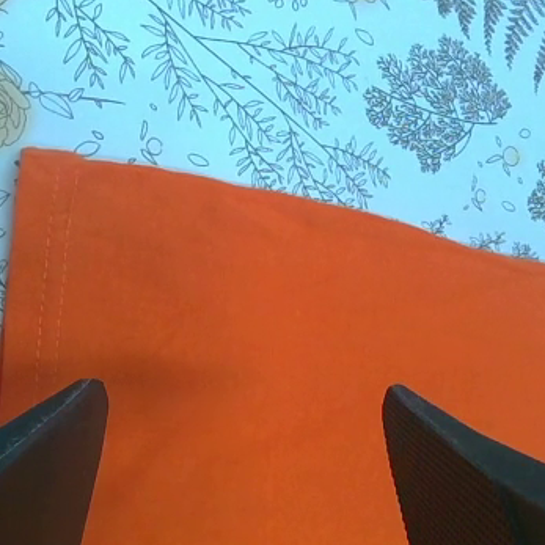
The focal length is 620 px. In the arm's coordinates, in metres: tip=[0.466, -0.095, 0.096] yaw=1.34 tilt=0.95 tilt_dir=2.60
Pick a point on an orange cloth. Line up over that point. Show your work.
Orange cloth: pixel (248, 322)
Spot straight below the gripper: (158, 373)
Error right in the picture ≈ 0.035 m
Error up in the picture ≈ 0.018 m
Picture right, in the arm's axes = (cos(yaw), sin(yaw)) = (cos(1.34), sin(1.34)) = (0.229, 0.973)
Picture up, in the arm's axes = (-sin(yaw), cos(yaw)) = (-0.973, 0.229)
Move = error right · picture right + error up · picture up = 0.035 · (0.229, 0.973) + 0.018 · (-0.973, 0.229) = (-0.009, 0.038) m
Target = tip + move = (0.466, -0.095) + (-0.009, 0.038) = (0.457, -0.057) m
Length of the move = √((-0.009)² + 0.038²) = 0.039 m
Already lined up (within 0.02 m)? 0.039 ≥ 0.02, so no
